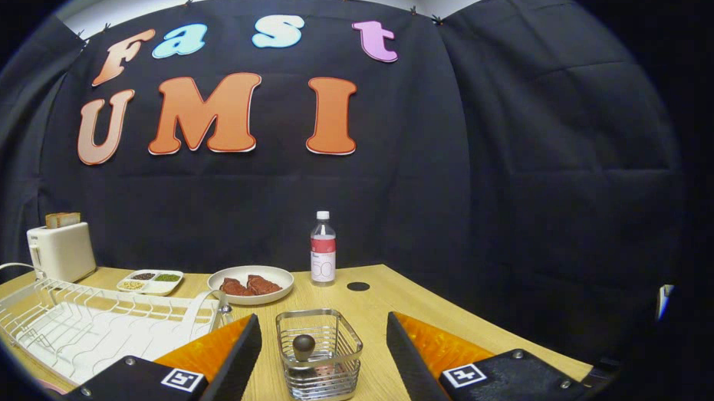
Prompt: What's the depth to the spot at (378, 174)?
Response: 79.6 cm

Prompt: The spot at (385, 68) or the spot at (148, 241), which one's closer?
Response: the spot at (148, 241)

Prompt: Depth-wise, the spot at (211, 114) or the spot at (412, 216): which comes first?
Response: the spot at (211, 114)

